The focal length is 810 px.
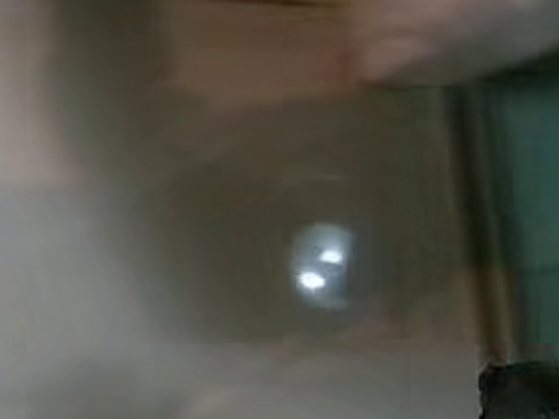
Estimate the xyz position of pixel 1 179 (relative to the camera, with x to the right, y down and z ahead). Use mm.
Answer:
(-265, -30, 752)

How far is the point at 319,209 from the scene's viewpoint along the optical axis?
91.8 centimetres

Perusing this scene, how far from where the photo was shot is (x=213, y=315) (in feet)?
2.739

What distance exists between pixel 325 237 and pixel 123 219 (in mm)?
234

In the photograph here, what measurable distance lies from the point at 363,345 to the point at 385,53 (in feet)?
1.135

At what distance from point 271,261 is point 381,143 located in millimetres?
204

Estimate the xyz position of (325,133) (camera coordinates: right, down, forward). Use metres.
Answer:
(0.047, -0.083, 0.937)

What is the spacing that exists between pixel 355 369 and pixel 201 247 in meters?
0.226

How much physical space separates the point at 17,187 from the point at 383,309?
43.2cm

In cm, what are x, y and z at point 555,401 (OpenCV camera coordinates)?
(2.8, 2.0, 8.7)

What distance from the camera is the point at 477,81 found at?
1.074 metres

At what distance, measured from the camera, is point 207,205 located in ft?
2.799

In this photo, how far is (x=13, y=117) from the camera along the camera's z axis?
770 mm

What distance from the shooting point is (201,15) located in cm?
88.7

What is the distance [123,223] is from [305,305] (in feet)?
0.730

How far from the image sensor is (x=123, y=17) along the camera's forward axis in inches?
33.25

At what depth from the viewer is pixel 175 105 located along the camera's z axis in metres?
0.857

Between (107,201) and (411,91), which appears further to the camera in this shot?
(411,91)

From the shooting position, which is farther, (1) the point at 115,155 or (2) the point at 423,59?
(2) the point at 423,59

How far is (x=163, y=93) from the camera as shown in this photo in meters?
0.853

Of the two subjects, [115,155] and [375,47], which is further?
[375,47]
